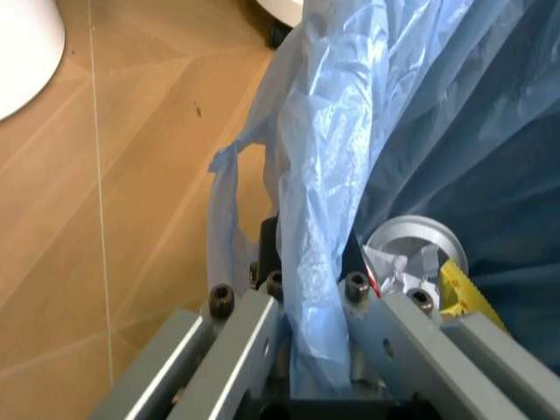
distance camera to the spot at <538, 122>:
17.5cm
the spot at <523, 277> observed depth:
20.9cm
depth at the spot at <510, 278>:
21.6cm
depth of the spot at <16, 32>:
47.1cm
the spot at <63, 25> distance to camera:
61.1cm
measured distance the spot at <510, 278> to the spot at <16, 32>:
71.3cm
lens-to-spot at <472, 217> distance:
22.6cm
